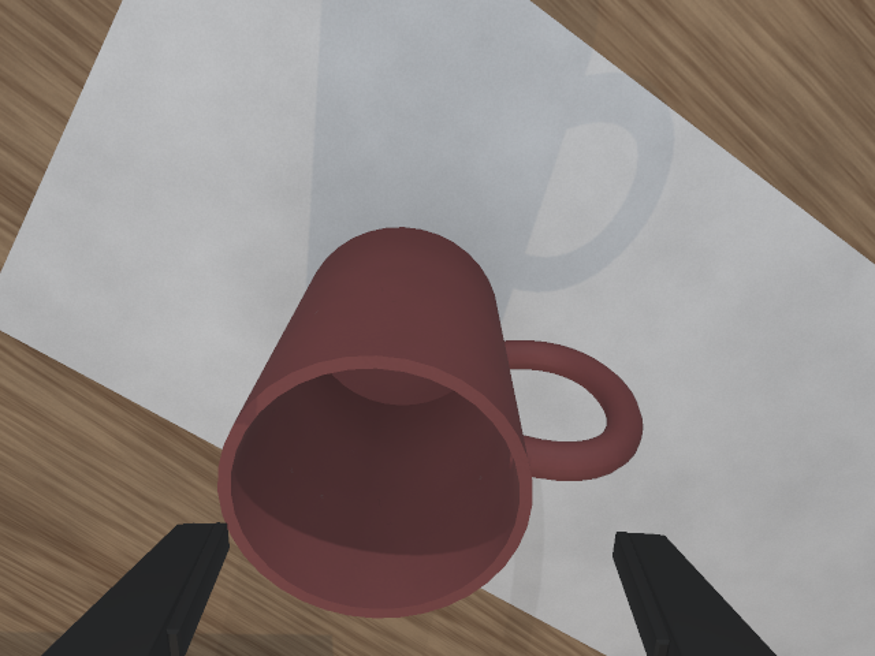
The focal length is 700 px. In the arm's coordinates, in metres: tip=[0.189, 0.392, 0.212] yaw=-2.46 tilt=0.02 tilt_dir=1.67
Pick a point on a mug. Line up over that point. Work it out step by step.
Mug: at (395, 446)
Going straight down, the gripper lands at: (431, 318)
Error right in the image ≈ -0.011 m
Error up in the image ≈ -0.036 m
Image right, in the arm's axes = (cos(yaw), sin(yaw)) = (cos(-2.46), sin(-2.46)) = (-0.777, -0.630)
Image up, in the arm's axes = (-sin(yaw), cos(yaw)) = (0.630, -0.777)
Move = error right × image right + error up × image up = -0.011 × (-0.777, -0.630) + (-0.036) × (0.630, -0.777) = (-0.014, 0.035) m
New position = tip + move = (0.189, 0.392) + (-0.014, 0.035) = (0.175, 0.427) m
Distance to move = √((-0.014)² + 0.035²) = 0.038 m
Already lined up (within 0.02 m)? 0.038 ≥ 0.02, so no
